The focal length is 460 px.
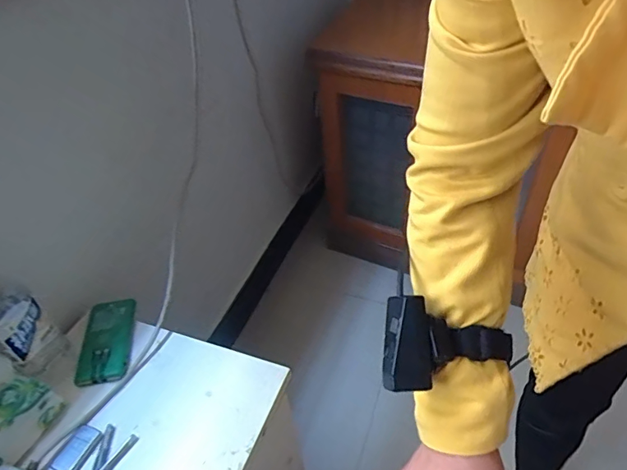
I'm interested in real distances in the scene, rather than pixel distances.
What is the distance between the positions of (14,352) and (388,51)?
1240mm

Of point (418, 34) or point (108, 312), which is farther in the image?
point (418, 34)

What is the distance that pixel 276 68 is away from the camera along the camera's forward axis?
3.574ft

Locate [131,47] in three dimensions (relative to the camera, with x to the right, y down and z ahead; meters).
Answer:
(-0.293, -0.304, 0.758)

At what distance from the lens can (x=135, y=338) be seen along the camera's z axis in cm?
68.4

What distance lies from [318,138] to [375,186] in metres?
0.318

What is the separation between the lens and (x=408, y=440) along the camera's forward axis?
1.028 m

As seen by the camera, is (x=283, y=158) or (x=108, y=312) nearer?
(x=108, y=312)

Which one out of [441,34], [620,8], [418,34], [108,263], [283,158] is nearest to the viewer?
[620,8]

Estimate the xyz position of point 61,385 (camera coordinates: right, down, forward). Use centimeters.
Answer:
(-34.2, 20.5, 64.0)

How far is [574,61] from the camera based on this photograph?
0.199m

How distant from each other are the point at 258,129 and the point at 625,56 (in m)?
0.940

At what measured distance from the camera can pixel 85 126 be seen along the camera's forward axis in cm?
65.3

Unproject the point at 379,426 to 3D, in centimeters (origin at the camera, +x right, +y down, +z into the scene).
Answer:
(15.1, 43.7, 105.2)

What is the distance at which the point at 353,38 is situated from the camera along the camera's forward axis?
4.364ft

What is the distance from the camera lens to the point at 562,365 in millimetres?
561

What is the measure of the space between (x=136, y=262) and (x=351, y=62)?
58.6 cm

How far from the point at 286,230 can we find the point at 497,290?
1.163 meters

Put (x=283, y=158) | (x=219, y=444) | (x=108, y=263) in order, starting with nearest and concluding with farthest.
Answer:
(x=219, y=444) < (x=108, y=263) < (x=283, y=158)

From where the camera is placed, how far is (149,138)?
836 mm

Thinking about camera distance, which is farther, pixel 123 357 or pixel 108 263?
pixel 108 263

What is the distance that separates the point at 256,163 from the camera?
1.127 m

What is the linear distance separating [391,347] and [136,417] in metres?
0.415
